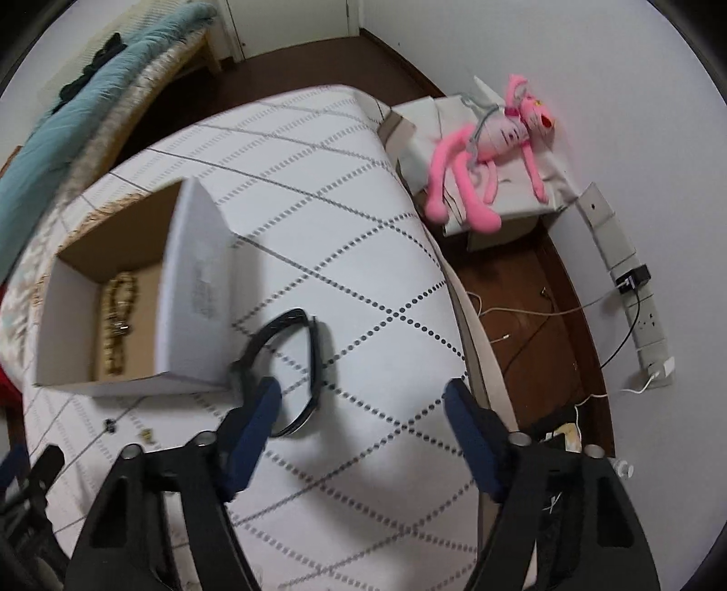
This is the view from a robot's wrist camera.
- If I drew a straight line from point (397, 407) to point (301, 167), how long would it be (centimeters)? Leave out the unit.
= 20.6
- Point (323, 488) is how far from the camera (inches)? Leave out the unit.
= 5.5
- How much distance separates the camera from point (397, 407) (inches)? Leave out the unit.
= 6.1
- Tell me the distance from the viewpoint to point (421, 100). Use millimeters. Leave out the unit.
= 584
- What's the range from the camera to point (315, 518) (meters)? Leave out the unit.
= 0.133
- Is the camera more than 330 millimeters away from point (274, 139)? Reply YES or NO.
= NO
